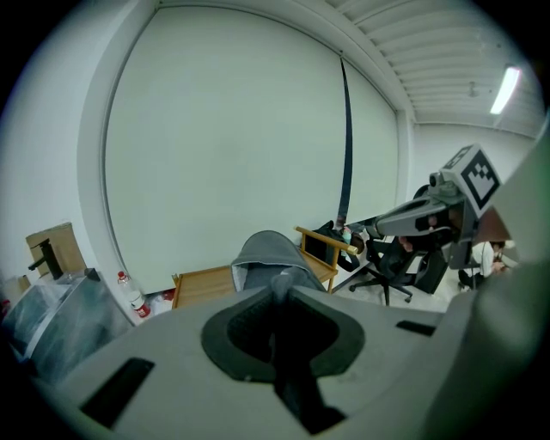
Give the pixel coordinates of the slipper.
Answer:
[262, 253]

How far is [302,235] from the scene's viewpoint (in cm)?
72.3

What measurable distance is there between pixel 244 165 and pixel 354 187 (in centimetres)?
111.5

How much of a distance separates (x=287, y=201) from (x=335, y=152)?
649 millimetres

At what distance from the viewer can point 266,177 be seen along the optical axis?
0.762 m

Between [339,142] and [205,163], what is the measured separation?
3.551 ft

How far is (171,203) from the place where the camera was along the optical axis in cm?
53.2

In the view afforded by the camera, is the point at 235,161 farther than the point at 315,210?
No

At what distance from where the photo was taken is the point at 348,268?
2.998ft

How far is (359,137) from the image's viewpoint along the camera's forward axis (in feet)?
3.552

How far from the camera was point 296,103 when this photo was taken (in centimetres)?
71.1

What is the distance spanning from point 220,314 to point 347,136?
1.454m

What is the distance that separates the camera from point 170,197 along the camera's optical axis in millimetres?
524

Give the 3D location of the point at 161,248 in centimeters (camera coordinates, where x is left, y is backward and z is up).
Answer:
(60.0, -53.4, -14.9)

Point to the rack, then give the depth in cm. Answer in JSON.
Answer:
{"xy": [202, 279], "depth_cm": 48.3}

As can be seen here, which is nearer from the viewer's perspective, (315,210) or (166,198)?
(166,198)

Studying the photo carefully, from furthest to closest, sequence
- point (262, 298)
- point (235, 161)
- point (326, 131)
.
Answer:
point (326, 131) > point (235, 161) > point (262, 298)

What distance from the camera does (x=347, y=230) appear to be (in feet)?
3.482

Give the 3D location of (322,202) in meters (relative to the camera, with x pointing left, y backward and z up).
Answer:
(-0.394, -1.063, 0.153)
